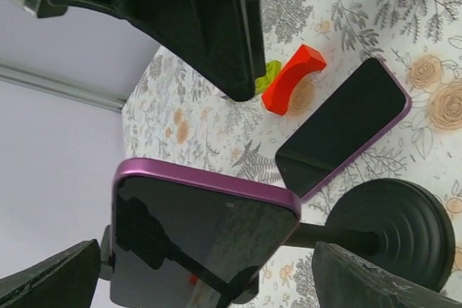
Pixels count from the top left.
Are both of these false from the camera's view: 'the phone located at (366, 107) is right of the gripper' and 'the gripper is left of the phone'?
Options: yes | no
no
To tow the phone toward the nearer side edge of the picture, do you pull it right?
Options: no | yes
yes
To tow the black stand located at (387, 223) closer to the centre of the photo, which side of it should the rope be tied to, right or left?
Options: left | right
left
